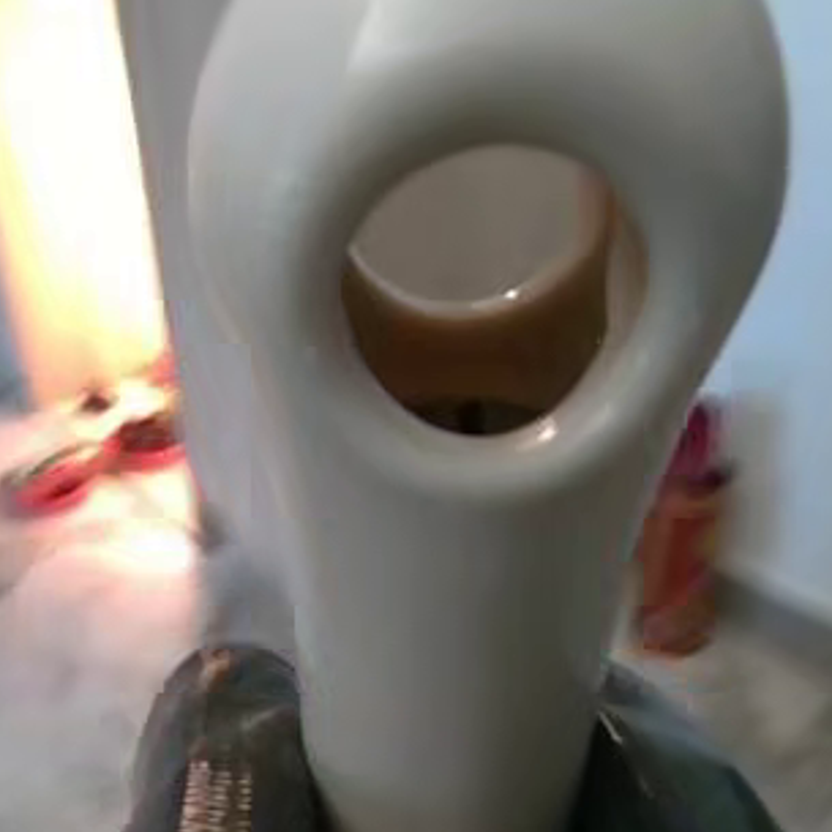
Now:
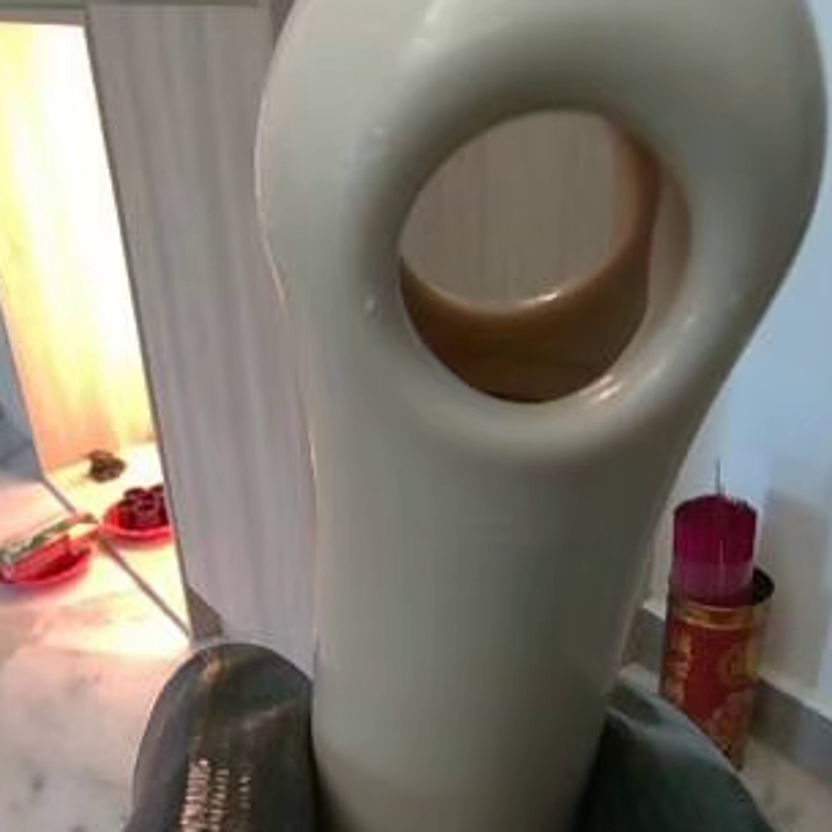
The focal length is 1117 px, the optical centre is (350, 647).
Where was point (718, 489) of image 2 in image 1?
hidden
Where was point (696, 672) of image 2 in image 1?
[669, 555]
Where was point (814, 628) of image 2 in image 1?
[771, 514]
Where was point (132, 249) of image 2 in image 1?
[148, 176]
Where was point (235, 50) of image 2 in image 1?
out of view
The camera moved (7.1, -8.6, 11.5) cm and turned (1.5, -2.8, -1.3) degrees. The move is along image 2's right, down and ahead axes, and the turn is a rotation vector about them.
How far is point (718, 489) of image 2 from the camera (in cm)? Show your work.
Match in image 1: hidden, so can't triangulate
Depth ≈ 114.3 cm
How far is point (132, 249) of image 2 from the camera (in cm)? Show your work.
Match in image 1: (148, 176)
Lens distortion: small
Without the rotation = (148, 176) rotated by (-1.5, 2.8, 1.3) degrees = (216, 210)
Disparity in x = 216 - 132 = 84 px
Pixels from centre = 216 - 350 = -134 px
Depth = (focal length * move right - pixels from centre * move ahead) / disparity = (1117 * 7.1 - (-134) * 11.5) / 84 = (7930.7 - (-1541)) / 84 = 9471.7 / 84 = 112.8 cm
